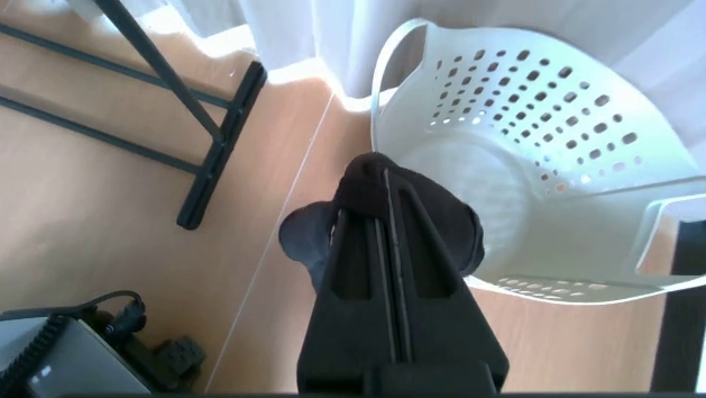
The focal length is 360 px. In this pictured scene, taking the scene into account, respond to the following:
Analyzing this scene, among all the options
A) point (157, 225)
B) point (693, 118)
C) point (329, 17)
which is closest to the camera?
point (693, 118)

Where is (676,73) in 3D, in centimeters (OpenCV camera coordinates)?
(43.3, -16.8, 48.9)

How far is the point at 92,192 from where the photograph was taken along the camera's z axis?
80.7 cm

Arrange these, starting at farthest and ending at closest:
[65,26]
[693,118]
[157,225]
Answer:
[65,26], [157,225], [693,118]

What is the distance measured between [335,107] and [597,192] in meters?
0.560

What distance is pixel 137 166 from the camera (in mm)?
820

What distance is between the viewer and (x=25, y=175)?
2.673 ft

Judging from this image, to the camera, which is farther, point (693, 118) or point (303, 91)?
point (303, 91)

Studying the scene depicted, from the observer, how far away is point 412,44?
2.120ft

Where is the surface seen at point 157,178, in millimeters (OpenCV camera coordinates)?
(-435, -46, 815)

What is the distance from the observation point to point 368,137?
33.36 inches

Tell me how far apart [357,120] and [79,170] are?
0.640 m

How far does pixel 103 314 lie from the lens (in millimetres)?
563

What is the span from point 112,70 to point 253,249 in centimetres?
55.9

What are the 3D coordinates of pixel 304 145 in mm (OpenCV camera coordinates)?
(-109, -122, 839)

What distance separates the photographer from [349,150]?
83.7cm

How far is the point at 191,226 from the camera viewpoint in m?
0.776

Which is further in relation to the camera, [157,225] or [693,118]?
[157,225]

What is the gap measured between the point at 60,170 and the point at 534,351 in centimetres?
110.2

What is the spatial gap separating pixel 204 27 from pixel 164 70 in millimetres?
376

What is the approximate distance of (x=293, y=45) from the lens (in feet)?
2.588

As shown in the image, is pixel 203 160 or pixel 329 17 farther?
pixel 203 160

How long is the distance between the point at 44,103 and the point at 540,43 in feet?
3.445
